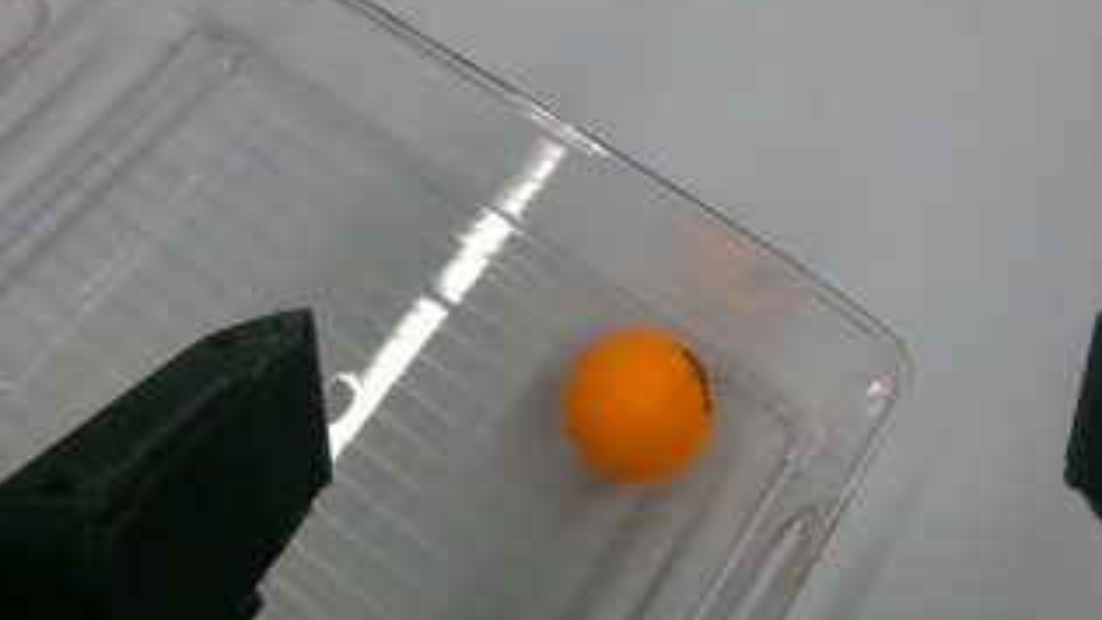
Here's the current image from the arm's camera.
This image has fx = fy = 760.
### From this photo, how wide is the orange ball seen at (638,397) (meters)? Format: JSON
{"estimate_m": 0.039}

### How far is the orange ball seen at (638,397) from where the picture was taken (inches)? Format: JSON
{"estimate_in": 7.5}

